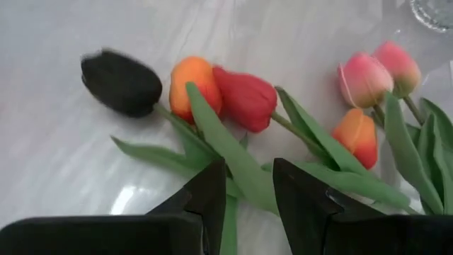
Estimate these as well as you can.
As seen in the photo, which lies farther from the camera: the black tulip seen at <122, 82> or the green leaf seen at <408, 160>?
the green leaf
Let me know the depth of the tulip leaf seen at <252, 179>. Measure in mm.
132 mm
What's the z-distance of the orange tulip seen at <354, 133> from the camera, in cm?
15.2 cm
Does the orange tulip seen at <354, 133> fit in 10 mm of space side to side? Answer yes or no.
no
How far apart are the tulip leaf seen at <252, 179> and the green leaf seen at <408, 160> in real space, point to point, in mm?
115 mm
